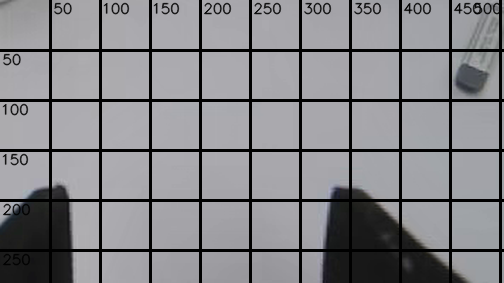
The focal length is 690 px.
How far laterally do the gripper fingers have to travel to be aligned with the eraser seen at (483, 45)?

6.9 in right

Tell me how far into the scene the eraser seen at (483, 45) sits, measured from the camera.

Around 16.3 in

